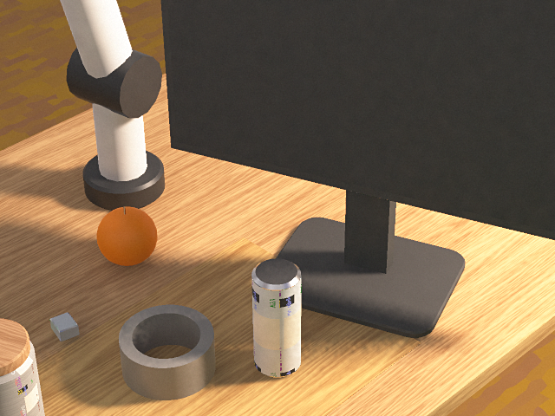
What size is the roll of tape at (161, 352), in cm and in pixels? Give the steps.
True size ≈ 10.3 cm
Endpoints: (120, 355), (214, 350)
Size in the image = √((214 − 120)² + (355 − 350)²) = 94 px
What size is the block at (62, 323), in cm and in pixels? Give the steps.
True size ≈ 3.1 cm
Endpoints: (59, 314), (69, 338)
Size in the image = √((69 − 59)² + (338 − 314)²) = 26 px
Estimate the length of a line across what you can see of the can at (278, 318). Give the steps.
True size ≈ 5.1 cm
Endpoints: (253, 318), (300, 318)
Size in the image = 300 − 253 = 47 px
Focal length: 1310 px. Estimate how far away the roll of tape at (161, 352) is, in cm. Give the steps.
Distance = focal length × true size / size in the image = 1310 × 10.3 / 94 = 143.5 cm
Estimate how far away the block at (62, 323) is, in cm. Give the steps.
Distance = focal length × true size / size in the image = 1310 × 3.1 / 26 = 156.2 cm
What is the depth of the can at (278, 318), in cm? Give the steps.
Distance = focal length × true size / size in the image = 1310 × 5.1 / 47 = 142.1 cm
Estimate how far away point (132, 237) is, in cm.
158.3
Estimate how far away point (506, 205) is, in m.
1.45
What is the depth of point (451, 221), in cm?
169.5
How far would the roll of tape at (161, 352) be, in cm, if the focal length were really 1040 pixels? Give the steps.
Distance = focal length × true size / size in the image = 1040 × 10.3 / 94 = 114.0 cm
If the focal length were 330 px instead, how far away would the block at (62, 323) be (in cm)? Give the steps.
Distance = focal length × true size / size in the image = 330 × 3.1 / 26 = 39.3 cm
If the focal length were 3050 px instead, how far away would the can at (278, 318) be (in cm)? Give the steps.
Distance = focal length × true size / size in the image = 3050 × 5.1 / 47 = 331.0 cm
